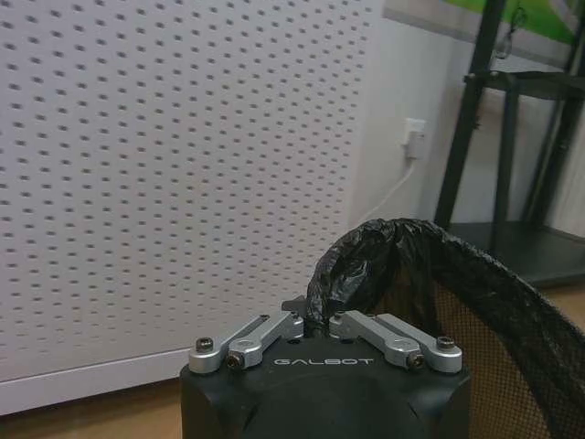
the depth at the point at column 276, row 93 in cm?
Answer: 41 cm
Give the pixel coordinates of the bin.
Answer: column 475, row 302
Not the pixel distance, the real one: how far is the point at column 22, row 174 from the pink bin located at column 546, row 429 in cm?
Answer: I can't spot any pink bin.
